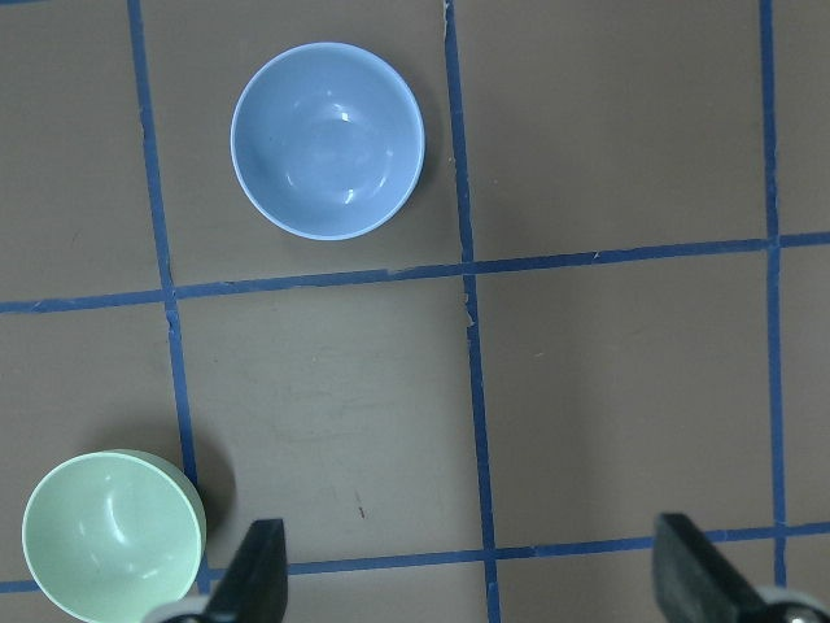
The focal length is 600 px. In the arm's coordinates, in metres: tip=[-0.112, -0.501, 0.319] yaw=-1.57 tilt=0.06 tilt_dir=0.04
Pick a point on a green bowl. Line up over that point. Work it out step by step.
Green bowl: pixel (113, 519)
Where the gripper would land: (438, 364)
Error right in the image ~ -0.271 m
Error up in the image ~ -0.123 m
Image right, in the arm's axes = (cos(yaw), sin(yaw)) = (cos(-1.57), sin(-1.57)) = (0.001, -1.000)
Image up, in the arm's axes = (-sin(yaw), cos(yaw)) = (1.000, 0.001)
Move = error right * image right + error up * image up = -0.271 * (0.001, -1.000) + (-0.123) * (1.000, 0.001) = (-0.123, 0.271) m
Goal = tip + move = (-0.112, -0.501) + (-0.123, 0.271) = (-0.235, -0.230) m
Distance to move = sqrt((-0.123)**2 + 0.271**2) = 0.298 m
Lined up to begin with (within 0.02 m)? 0.298 >= 0.02, so no
